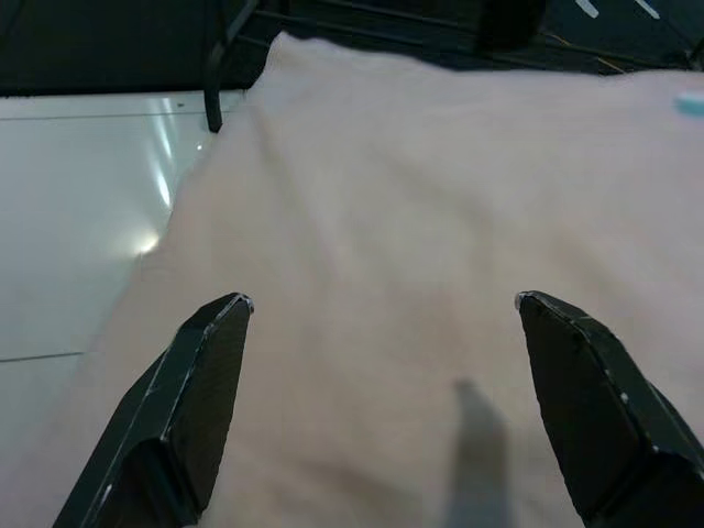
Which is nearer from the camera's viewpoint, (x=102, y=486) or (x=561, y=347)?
(x=102, y=486)

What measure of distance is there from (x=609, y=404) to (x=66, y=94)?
1133 mm

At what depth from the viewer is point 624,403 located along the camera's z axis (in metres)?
0.071

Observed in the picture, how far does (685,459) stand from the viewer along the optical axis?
63mm

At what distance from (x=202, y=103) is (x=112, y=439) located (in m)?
0.994

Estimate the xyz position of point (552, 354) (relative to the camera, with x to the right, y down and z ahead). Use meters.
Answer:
(0.041, 0.019, 0.093)

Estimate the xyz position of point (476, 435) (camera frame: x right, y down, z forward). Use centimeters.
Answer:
(3.3, 4.7, 12.2)

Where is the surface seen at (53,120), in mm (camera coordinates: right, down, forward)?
(-609, -287, 897)

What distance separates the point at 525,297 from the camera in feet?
0.359

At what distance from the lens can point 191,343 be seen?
0.080 m

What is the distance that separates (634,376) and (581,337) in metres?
0.011

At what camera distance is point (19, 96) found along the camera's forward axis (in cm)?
91.8

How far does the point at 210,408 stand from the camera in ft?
0.264

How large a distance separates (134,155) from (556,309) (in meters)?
0.937

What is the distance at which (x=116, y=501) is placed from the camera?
0.198ft

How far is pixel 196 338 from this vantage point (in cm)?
8.2

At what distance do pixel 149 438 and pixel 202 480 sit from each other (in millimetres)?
17

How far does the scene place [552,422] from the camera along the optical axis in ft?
0.297
